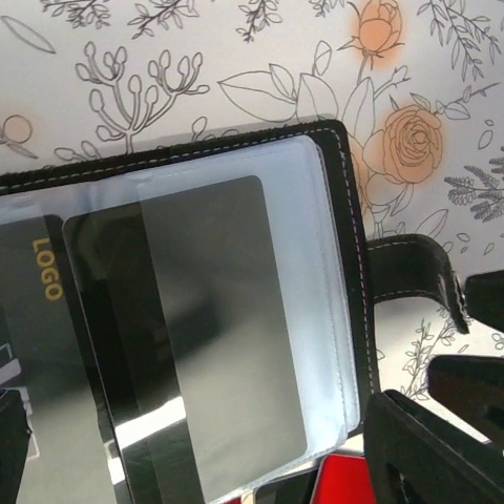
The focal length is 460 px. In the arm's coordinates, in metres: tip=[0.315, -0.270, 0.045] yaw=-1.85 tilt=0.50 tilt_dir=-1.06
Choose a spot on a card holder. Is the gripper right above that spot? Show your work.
Card holder: at (166, 312)
Going straight down, the gripper lands at: (164, 376)
Offset right in the picture: about 0.000 m
Offset up in the picture: about 0.017 m
Picture right, in the arm's axes = (cos(yaw), sin(yaw)) = (cos(-1.85), sin(-1.85)) = (-0.276, -0.961)
Picture up, in the arm's axes = (-sin(yaw), cos(yaw)) = (0.961, -0.276)
Move = offset right * picture right + offset up * picture up = 0.000 * (-0.276, -0.961) + 0.017 * (0.961, -0.276) = (0.016, -0.005) m
New position = tip + move = (0.315, -0.270) + (0.016, -0.005) = (0.331, -0.275) m
Distance to move = sqrt(0.016^2 + (-0.005)^2) = 0.017 m
Lined up (within 0.02 m)? 0.017 < 0.02, so yes
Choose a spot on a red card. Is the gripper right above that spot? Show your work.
Red card: at (342, 483)
Going straight down, the gripper lands at: (164, 376)
Offset right in the picture: about 0.066 m
Offset up in the picture: about -0.052 m
Picture right, in the arm's axes = (cos(yaw), sin(yaw)) = (cos(-1.85), sin(-1.85)) = (-0.276, -0.961)
Picture up, in the arm's axes = (-sin(yaw), cos(yaw)) = (0.961, -0.276)
Move = offset right * picture right + offset up * picture up = 0.066 * (-0.276, -0.961) + (-0.052) * (0.961, -0.276) = (-0.068, -0.049) m
New position = tip + move = (0.315, -0.270) + (-0.068, -0.049) = (0.247, -0.319) m
Distance to move = sqrt((-0.068)^2 + (-0.049)^2) = 0.084 m
Lined up (within 0.02 m)? 0.084 >= 0.02, so no
